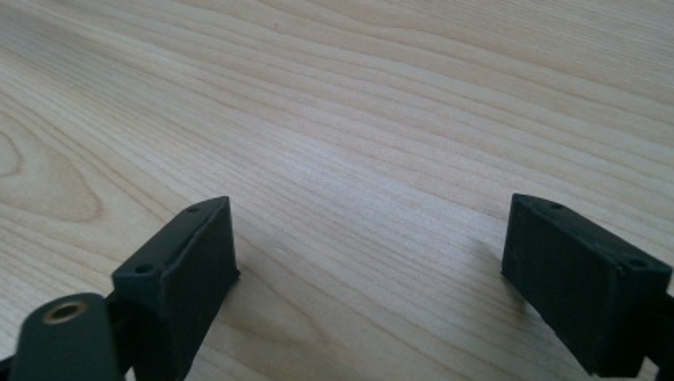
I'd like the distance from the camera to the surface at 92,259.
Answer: 107 millimeters
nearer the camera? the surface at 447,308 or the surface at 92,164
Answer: the surface at 447,308
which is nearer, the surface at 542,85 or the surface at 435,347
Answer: the surface at 435,347
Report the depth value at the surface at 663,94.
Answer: 141 millimeters
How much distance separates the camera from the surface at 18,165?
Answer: 123 millimeters
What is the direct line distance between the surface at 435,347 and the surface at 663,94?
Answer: 140 millimeters
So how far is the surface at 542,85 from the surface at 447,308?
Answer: 101 millimeters
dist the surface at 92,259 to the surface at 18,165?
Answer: 50 millimeters
